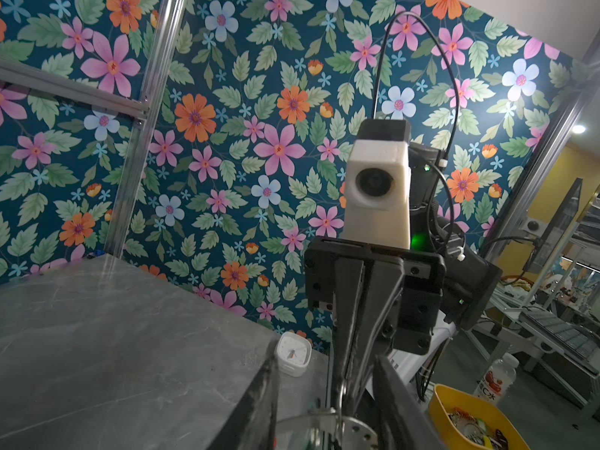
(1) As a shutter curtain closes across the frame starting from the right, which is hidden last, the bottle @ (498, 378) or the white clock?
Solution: the white clock
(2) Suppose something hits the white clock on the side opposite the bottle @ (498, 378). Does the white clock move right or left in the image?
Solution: right
